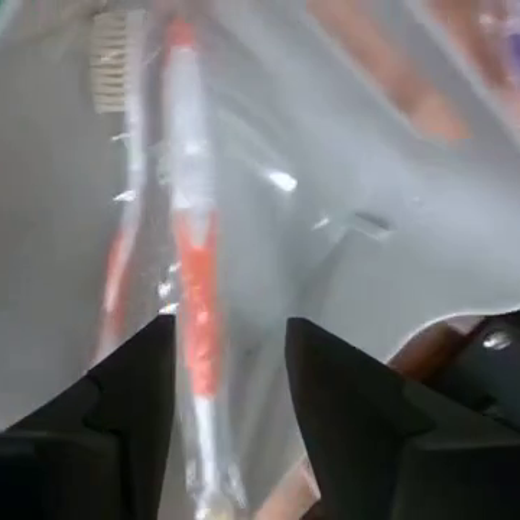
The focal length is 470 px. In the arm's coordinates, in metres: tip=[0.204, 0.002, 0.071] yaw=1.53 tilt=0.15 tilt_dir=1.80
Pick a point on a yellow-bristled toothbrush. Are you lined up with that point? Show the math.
Yellow-bristled toothbrush: pixel (117, 29)
Where the gripper would land: (204, 272)
Gap right in the picture ≈ -0.025 m
Gap up in the picture ≈ 0.076 m
Picture right, in the arm's axes = (cos(yaw), sin(yaw)) = (cos(1.53), sin(1.53)) = (0.041, 0.999)
Picture up, in the arm's axes = (-sin(yaw), cos(yaw)) = (-0.999, 0.041)
Move = gap right × picture right + gap up × picture up = -0.025 × (0.041, 0.999) + 0.076 × (-0.999, 0.041) = (-0.077, -0.022) m
Goal = tip + move = (0.204, 0.002) + (-0.077, -0.022) = (0.127, -0.020) m
Distance to move = √((-0.077)² + (-0.022)²) = 0.080 m
Lined up (within 0.02 m)? 0.080 ≥ 0.02, so no
